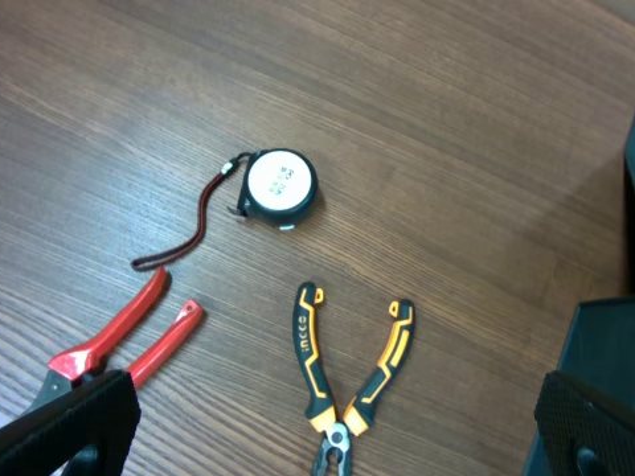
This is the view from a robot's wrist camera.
How far from the camera would you say the surface at <409, 388> is?
Around 0.322 metres.
From the camera, how far is the surface at <633, 127>?
About 0.402 metres from the camera.
does the surface at <217, 118> exceed 0.17 metres in distance from the camera
Yep.
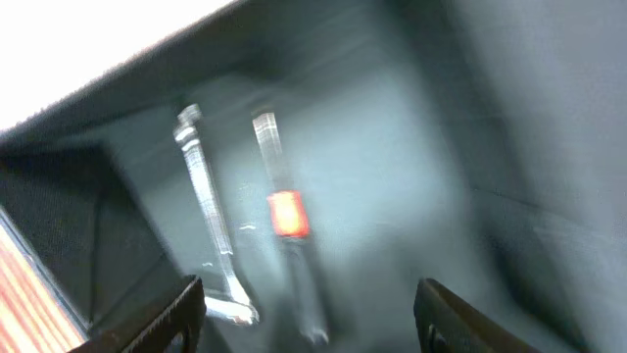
How far from the camera would you say the surface at <151, 77> is?
Around 0.128 metres.
From the camera, how far is the surface at <84, 226>?
About 0.151 metres from the camera.
does the surface at <273, 61> exceed 0.29 metres in distance from the camera
Nope.
